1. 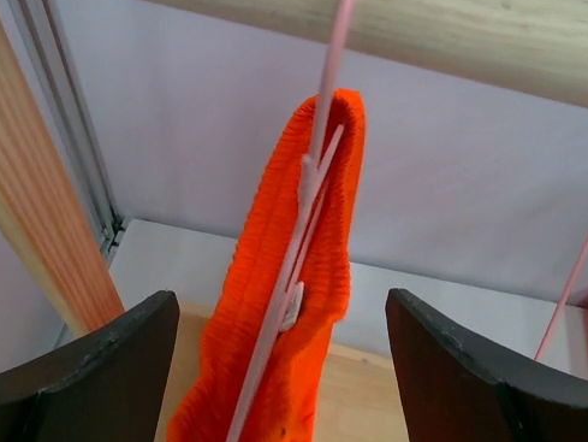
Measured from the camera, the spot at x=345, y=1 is 11.5 cm away.
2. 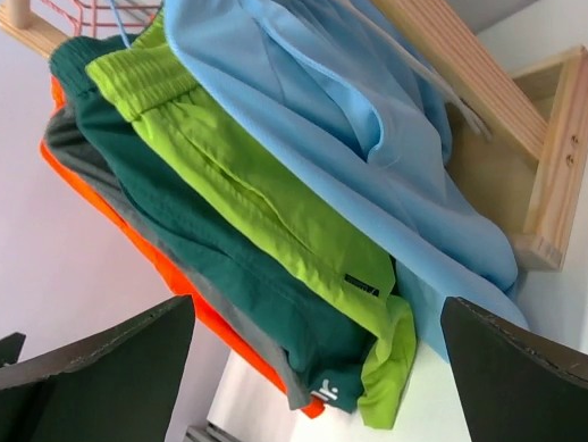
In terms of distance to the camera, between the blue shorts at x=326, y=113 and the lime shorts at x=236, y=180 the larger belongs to the lime shorts.
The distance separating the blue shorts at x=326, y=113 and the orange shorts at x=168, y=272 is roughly 26.5 cm.
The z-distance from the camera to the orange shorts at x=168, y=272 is 47.2 cm.
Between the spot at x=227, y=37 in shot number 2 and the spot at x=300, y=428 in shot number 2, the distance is 54.0 cm.
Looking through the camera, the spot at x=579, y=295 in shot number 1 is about 74.0 cm away.
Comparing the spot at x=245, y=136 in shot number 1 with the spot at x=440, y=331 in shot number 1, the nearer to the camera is the spot at x=440, y=331 in shot number 1.
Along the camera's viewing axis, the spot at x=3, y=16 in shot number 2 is 63.6 cm out.
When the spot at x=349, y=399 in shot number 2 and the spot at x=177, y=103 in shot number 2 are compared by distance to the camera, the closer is the spot at x=177, y=103 in shot number 2.
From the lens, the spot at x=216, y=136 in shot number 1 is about 60.2 cm away.
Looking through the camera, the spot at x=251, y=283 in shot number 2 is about 42.8 cm away.
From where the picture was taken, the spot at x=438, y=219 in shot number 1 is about 65.5 cm away.
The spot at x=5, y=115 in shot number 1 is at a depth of 21.6 cm.
